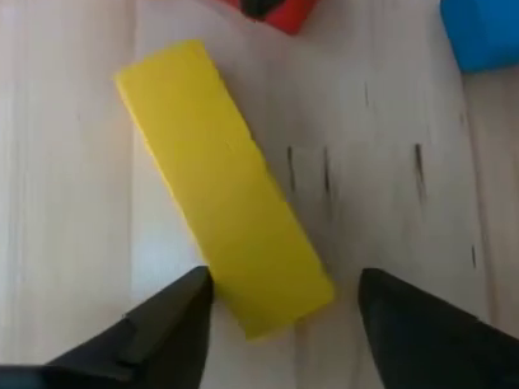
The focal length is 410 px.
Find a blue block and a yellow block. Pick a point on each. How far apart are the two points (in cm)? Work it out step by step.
Blue block: pixel (518, 20), depth ≈ 10.9 cm
Yellow block: pixel (272, 281), depth ≈ 9.9 cm
Difference in the image plane ≈ 9.5 cm
Depth difference = 10.9 - 9.9 = 1.0 cm
Total distance = √(difference in the image plane² + depth difference²) = √(9.5² + 1.0²) = 9.6 cm
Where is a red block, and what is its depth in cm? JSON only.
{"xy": [286, 17], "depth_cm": 11.6}
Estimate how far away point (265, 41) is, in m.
0.122
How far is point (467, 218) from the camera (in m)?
0.116
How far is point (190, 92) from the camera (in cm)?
10.5
